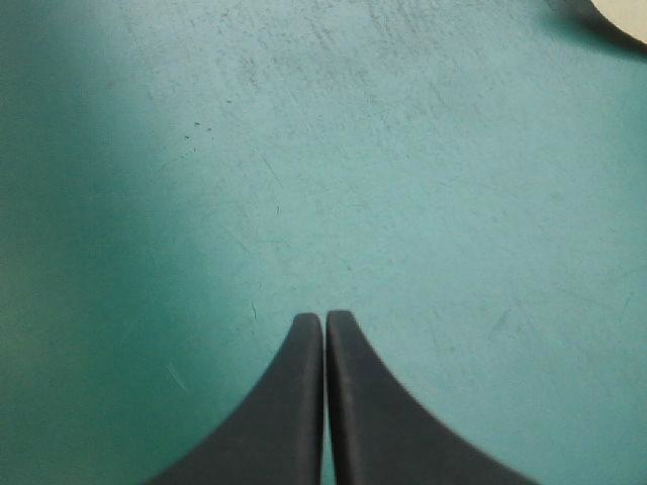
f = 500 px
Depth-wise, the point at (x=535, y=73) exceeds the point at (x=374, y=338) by 10.4 cm.
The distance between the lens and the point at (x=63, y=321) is 29.5 cm.
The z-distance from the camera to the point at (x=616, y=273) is 31.0 cm.
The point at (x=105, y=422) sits 26.8 cm from the camera.
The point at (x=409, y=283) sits 30.7 cm from the camera.
